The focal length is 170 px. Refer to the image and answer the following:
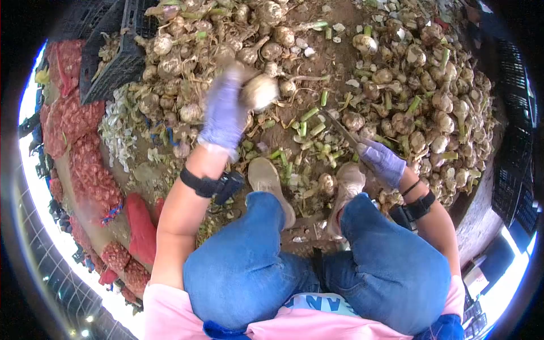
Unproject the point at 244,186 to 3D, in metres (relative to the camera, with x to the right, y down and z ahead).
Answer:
(-0.121, 0.063, 0.589)

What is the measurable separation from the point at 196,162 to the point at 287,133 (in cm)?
31.7

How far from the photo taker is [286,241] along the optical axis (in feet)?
2.073

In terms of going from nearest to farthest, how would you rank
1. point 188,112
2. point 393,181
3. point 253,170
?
point 393,181 < point 188,112 < point 253,170

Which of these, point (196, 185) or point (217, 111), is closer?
point (217, 111)

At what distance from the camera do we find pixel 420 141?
32.7 cm

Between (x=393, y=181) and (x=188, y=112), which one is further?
(x=188, y=112)

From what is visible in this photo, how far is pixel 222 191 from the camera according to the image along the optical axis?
0.293 meters

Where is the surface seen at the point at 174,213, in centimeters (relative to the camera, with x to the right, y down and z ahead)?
(-16.4, 7.0, 22.9)

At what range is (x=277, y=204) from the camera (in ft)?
1.423

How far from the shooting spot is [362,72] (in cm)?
38.4

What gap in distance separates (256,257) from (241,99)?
0.751 ft

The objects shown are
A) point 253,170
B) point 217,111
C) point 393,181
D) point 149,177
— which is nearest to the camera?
point 217,111

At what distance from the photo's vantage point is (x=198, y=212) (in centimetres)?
25.9

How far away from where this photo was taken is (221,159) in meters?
0.256

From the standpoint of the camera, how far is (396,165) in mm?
281

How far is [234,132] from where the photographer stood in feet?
0.826

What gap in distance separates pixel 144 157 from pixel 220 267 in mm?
764

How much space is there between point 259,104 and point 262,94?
18 mm

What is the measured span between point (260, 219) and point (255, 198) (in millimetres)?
75

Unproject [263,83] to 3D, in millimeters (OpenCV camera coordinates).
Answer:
(-25, -129, 240)

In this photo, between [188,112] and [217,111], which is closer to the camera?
[217,111]

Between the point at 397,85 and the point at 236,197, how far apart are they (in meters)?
0.621
